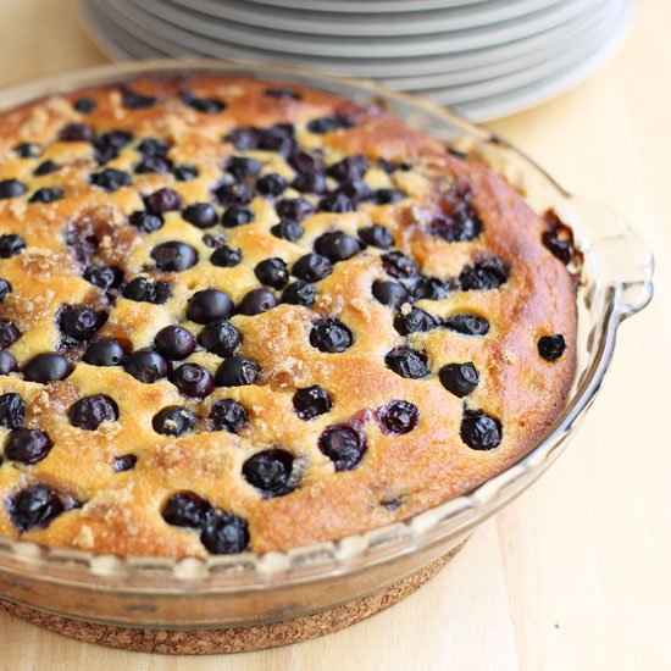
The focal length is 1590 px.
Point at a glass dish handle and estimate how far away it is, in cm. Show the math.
Pixel: (617, 255)
Opposite edges: (580, 198), (644, 306)
Size in the image = sqrt((644 - 580)**2 + (306 - 198)**2) = 126 px
Actual size ~ 4.0 cm
Distance = focal length * actual size / size in the image = 1590 * 4.0 / 126 = 50.5 cm
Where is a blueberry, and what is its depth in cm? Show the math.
Pixel: (271, 472)
Opposite edges: (245, 461), (297, 483)
Size in the image = sqrt((297 - 245)**2 + (483 - 461)**2) = 56 px
Actual size ~ 1.5 cm
Distance = focal length * actual size / size in the image = 1590 * 1.5 / 56 = 42.6 cm
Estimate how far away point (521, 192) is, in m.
0.550
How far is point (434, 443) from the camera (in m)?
0.452
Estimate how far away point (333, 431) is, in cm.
45.0
